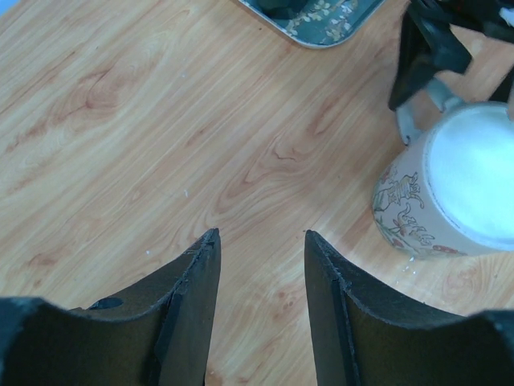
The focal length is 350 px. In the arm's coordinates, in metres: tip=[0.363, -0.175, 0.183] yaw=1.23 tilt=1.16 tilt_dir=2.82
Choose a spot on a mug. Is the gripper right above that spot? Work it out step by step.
Mug: at (475, 195)
Spot straight below the gripper: (269, 266)
Offset right in the picture ≈ 0.133 m
Offset up in the picture ≈ 0.039 m
Picture right, in the arm's axes = (cos(yaw), sin(yaw)) = (cos(1.23), sin(1.23)) = (0.334, 0.942)
Picture up, in the arm's axes = (-sin(yaw), cos(yaw)) = (-0.942, 0.334)
Move = offset right × picture right + offset up × picture up = 0.133 × (0.334, 0.942) + 0.039 × (-0.942, 0.334) = (0.008, 0.138) m
New position = tip + move = (0.363, -0.175) + (0.008, 0.138) = (0.371, -0.037) m
Distance to move = √(0.008² + 0.138²) = 0.138 m
Lined up (within 0.02 m)? 0.138 ≥ 0.02, so no
